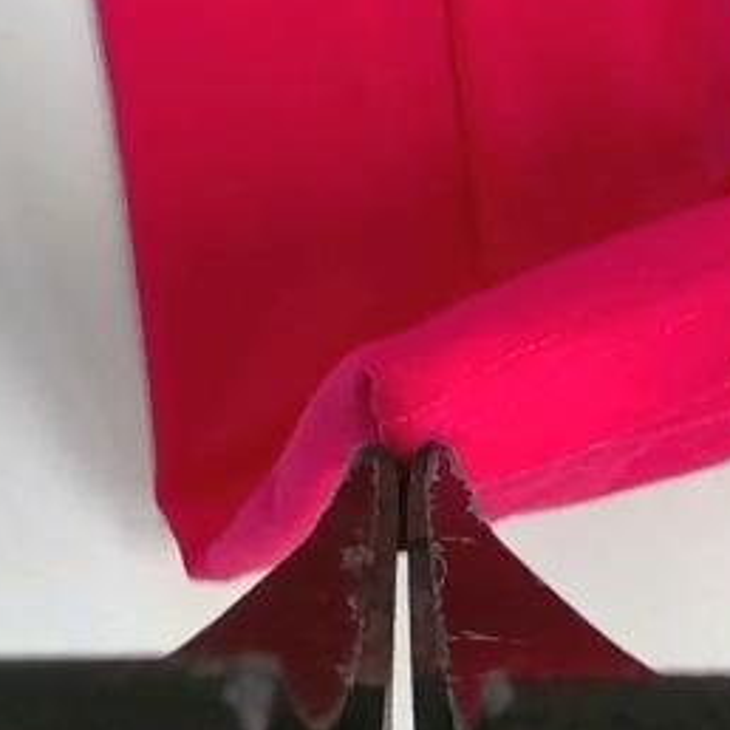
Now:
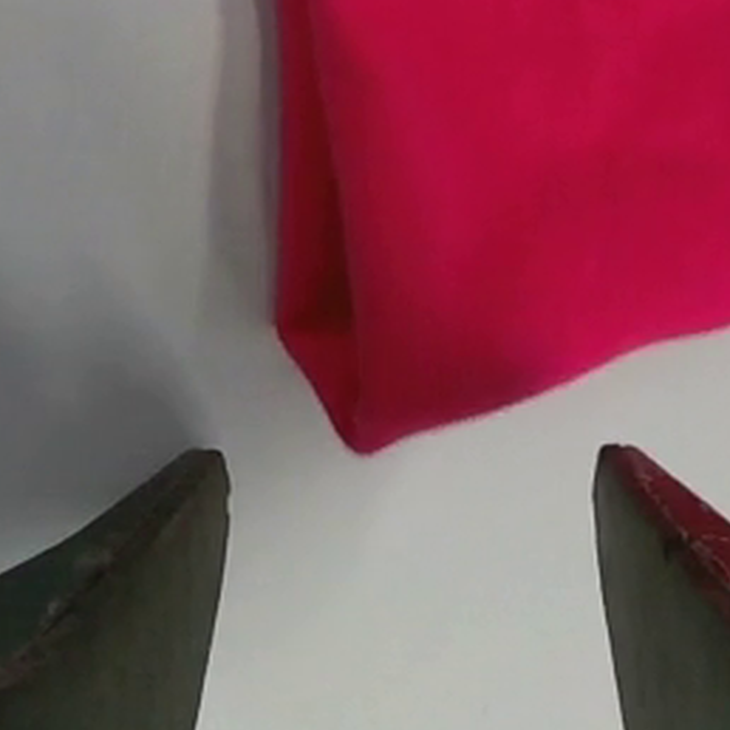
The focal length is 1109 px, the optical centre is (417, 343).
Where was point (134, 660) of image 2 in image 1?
on the gripper
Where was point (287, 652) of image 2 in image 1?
[186, 584]
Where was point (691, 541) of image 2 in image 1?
on the gripper
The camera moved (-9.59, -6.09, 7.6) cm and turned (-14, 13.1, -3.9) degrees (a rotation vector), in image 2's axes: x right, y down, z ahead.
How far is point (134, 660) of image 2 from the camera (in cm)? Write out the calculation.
In image 1: it moves with the camera, so can't triangulate
Depth by eye ~ 10.2 cm
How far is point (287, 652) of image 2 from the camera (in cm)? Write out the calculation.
In image 1: (186, 584)
Lens distortion: small
Without the rotation = (186, 584) rotated by (14, -13.1, 3.9) degrees = (-97, 290)
Disparity in x = -97 - 287 = -384 px
Pixels from centre = -97 - 417 = -514 px
Depth = (focal length * move right - pixels from centre * move ahead) / disparity = (1109 * (-9.59) - (-514) * 7.6) / (-384) = (-10635.31 - (-3906.4)) / (-384) = -6728.91 / (-384) = 17.5 cm
